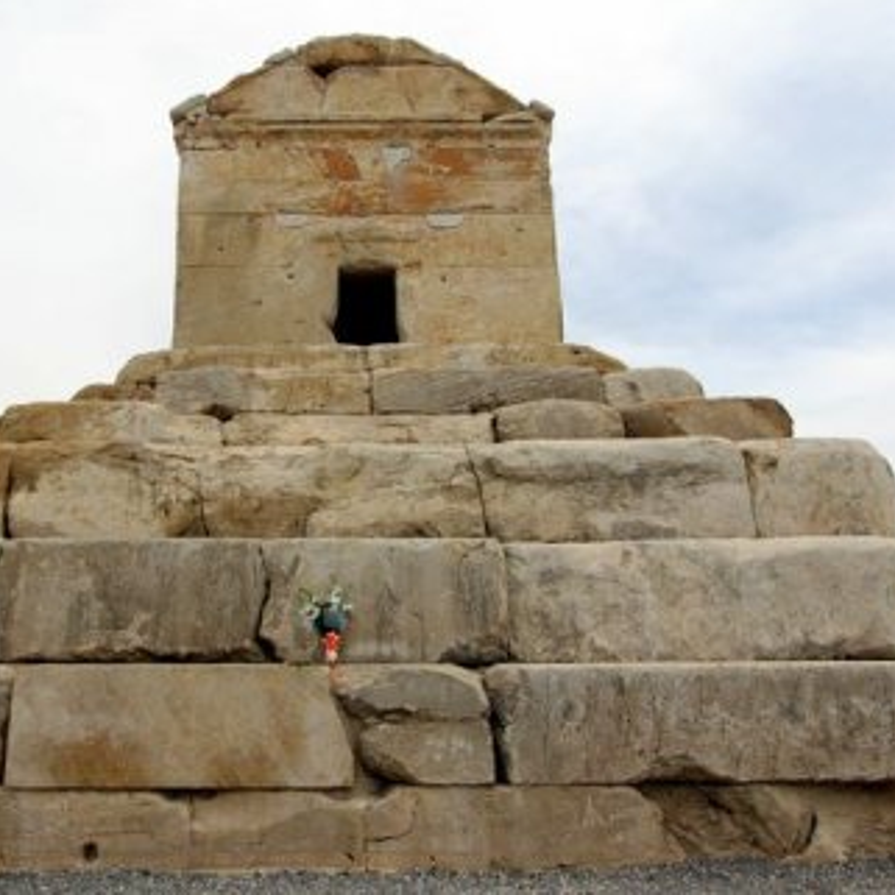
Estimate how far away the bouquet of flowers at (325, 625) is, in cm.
428.1
